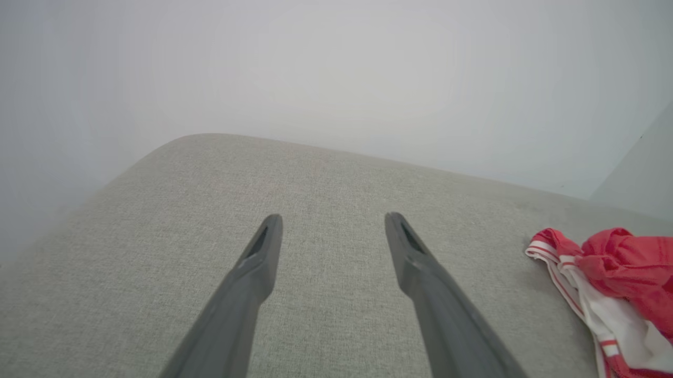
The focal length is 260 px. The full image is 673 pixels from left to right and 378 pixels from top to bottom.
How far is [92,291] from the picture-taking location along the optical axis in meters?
0.194

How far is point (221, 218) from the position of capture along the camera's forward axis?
0.906 ft

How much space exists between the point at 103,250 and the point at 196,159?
0.185 metres

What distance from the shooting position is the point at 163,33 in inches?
20.40

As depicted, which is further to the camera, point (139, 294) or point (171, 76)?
point (171, 76)

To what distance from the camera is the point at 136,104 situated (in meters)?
0.599

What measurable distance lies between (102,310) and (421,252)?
0.233m

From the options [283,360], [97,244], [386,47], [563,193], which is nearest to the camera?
[283,360]

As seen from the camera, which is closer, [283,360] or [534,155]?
[283,360]

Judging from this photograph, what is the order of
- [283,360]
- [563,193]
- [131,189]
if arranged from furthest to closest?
[563,193]
[131,189]
[283,360]

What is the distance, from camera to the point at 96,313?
0.590 ft

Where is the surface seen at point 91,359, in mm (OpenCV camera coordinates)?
(-156, 116, 156)

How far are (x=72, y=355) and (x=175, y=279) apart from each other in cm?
7.4

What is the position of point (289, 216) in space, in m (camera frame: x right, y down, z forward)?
(-0.049, 0.040, 0.290)

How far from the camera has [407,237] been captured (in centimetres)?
9.0

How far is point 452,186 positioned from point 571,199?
0.248 m

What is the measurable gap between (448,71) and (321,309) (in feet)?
1.745

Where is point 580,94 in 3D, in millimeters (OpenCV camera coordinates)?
(550, -190, 554)

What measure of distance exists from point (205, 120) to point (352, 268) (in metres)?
0.538

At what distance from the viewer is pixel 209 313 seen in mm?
63

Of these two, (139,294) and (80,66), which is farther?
(80,66)

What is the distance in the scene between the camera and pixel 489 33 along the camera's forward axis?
0.496m

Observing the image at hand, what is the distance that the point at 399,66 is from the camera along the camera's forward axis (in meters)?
0.538
